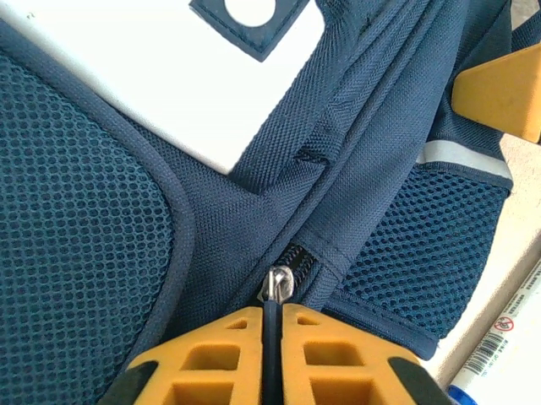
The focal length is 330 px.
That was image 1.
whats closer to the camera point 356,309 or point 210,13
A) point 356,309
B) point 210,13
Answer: B) point 210,13
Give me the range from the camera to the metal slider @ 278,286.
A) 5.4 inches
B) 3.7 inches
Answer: B) 3.7 inches
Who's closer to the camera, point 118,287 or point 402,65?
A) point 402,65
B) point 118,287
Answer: B) point 118,287
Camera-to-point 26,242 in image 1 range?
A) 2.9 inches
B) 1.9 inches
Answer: A) 2.9 inches
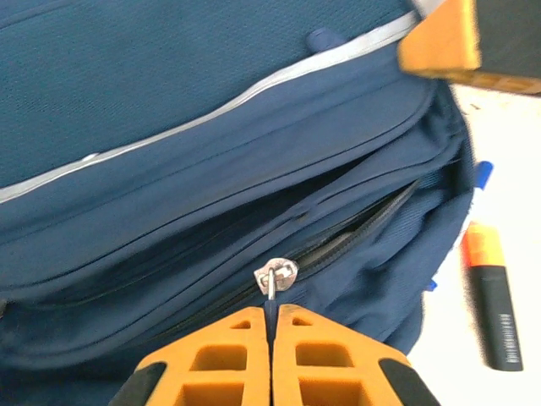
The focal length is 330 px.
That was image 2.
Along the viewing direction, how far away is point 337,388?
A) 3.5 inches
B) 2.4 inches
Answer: B) 2.4 inches
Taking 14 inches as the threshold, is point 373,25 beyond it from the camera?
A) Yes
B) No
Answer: B) No
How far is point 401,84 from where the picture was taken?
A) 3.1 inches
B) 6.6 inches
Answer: B) 6.6 inches
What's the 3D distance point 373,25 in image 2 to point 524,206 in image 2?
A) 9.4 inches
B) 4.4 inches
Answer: A) 9.4 inches
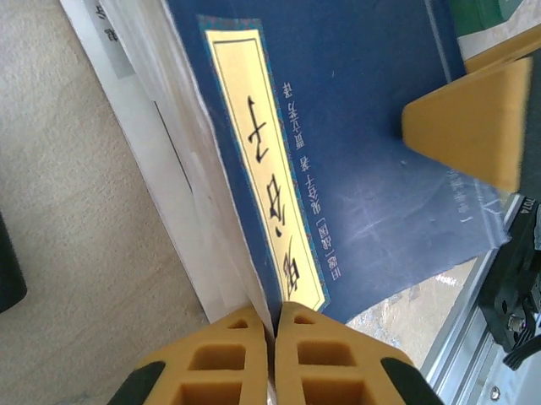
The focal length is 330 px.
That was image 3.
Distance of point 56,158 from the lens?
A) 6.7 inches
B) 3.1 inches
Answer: B) 3.1 inches
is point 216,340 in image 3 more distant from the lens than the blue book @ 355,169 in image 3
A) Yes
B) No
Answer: B) No
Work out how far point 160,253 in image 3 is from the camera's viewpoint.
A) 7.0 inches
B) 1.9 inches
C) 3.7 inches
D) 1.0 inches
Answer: C) 3.7 inches
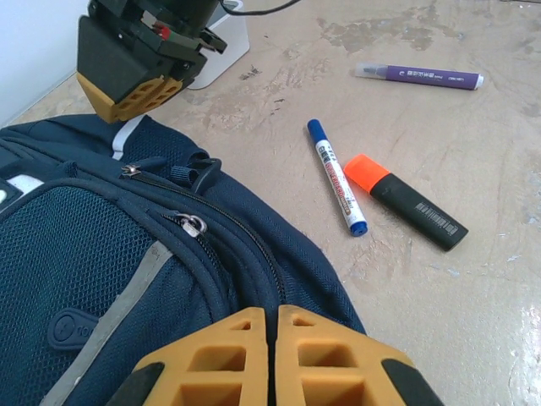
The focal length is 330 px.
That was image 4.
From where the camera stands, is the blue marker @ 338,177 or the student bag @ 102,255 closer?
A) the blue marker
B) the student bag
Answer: B) the student bag
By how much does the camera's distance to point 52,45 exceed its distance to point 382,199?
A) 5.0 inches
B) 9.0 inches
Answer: B) 9.0 inches
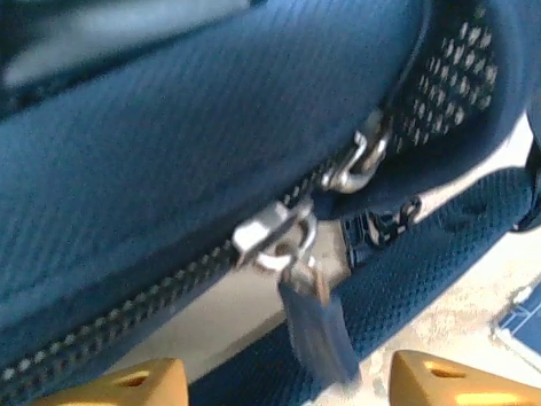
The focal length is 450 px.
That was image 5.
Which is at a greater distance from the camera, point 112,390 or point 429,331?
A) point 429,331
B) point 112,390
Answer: A) point 429,331
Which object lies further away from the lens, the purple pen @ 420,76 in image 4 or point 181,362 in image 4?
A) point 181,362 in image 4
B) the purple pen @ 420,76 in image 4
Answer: B) the purple pen @ 420,76 in image 4
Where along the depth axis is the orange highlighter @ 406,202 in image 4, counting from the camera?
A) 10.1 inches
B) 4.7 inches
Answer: A) 10.1 inches
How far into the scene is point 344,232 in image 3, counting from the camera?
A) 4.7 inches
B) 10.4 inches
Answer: A) 4.7 inches
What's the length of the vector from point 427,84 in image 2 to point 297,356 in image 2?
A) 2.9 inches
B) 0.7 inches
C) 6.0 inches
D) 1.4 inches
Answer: C) 6.0 inches
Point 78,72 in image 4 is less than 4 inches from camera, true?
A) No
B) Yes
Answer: A) No
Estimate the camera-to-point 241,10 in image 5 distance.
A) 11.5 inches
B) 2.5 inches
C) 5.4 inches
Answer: B) 2.5 inches
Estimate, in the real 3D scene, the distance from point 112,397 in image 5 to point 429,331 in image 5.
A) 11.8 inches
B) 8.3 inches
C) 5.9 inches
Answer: B) 8.3 inches
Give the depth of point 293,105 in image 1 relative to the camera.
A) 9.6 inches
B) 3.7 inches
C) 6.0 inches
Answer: B) 3.7 inches
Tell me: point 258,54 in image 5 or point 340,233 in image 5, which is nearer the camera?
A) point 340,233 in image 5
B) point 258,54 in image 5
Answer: B) point 258,54 in image 5
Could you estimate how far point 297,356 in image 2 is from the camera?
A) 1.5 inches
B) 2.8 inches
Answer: B) 2.8 inches
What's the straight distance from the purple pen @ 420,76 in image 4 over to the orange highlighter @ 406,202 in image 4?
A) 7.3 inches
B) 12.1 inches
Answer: A) 7.3 inches
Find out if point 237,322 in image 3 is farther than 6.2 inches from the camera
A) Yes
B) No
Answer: B) No
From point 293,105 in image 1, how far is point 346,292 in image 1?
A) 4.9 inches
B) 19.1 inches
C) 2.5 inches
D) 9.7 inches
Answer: C) 2.5 inches
